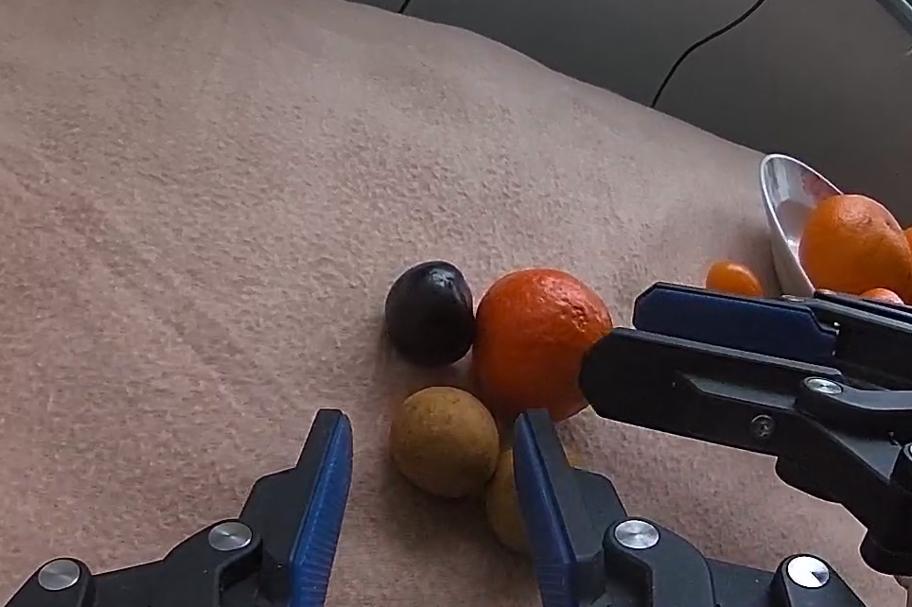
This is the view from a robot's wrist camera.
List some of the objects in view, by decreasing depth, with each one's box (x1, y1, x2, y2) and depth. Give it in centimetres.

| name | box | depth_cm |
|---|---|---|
| white bowl | [760, 154, 842, 299] | 29.7 |
| black round fruit | [384, 261, 475, 367] | 14.8 |
| orange fruit | [472, 268, 612, 421] | 13.9 |
| brown round fruit | [389, 387, 499, 498] | 12.4 |
| brown round fruit | [485, 447, 529, 555] | 12.2 |

